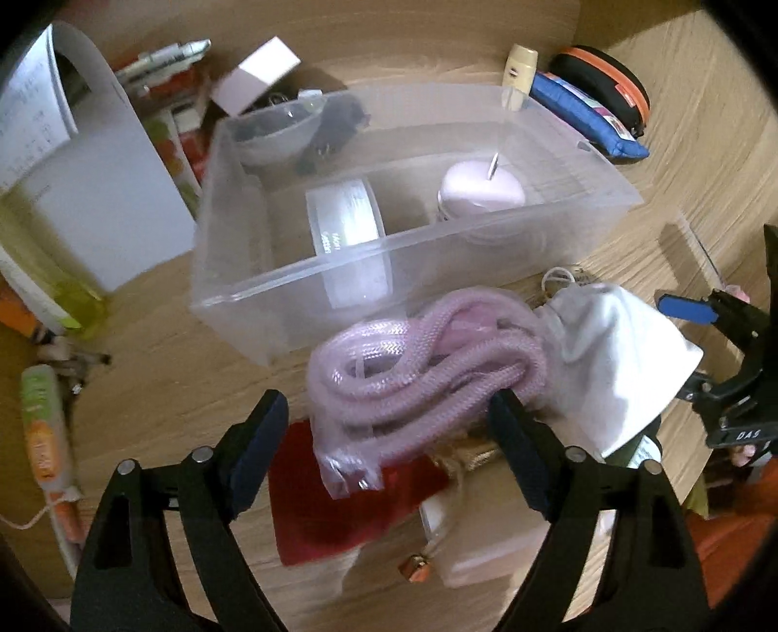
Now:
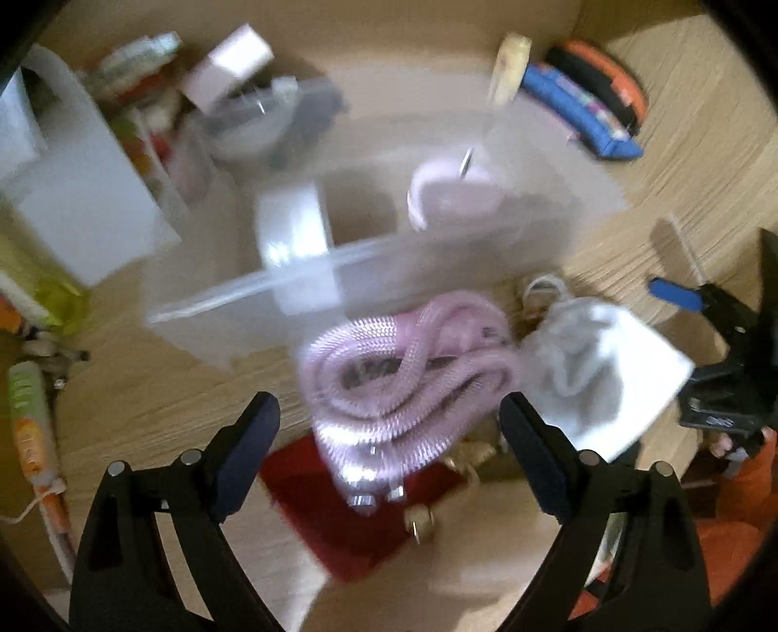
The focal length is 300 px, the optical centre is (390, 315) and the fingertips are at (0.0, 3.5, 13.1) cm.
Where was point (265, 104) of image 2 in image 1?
[293, 111]
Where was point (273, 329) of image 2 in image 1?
[318, 321]
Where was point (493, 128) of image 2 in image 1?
[509, 133]
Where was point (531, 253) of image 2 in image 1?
[555, 245]
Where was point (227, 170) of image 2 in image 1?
[256, 175]
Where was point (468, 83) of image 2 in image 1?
[482, 92]
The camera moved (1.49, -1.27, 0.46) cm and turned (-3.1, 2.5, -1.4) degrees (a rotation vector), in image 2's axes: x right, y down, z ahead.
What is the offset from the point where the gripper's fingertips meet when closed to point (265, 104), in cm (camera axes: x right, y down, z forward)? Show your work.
Same point in image 1: (293, 111)
Lens distortion: too large to triangulate
Depth by eye ≈ 15.8 cm
Right of the camera ≈ -8.7 cm
Down from the camera ≈ -14.8 cm
From the fingertips = (right, down, depth) − fingertips = (-8.7, -14.8, 15.8) − (0.0, 3.5, 13.1) = (-8.7, -18.3, 2.7) cm
Between the fingers? no
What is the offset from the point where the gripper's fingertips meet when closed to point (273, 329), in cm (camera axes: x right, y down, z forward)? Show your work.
Same point in image 1: (318, 321)
Lens distortion: too large to triangulate
Depth by eye ≈ 13.7 cm
Right of the camera ≈ -5.6 cm
Down from the camera ≈ 0.7 cm
From the fingertips = (right, down, depth) − fingertips = (-5.6, 0.7, 13.7) − (0.0, 3.5, 13.1) = (-5.6, -2.8, 0.6) cm
Between the fingers? no
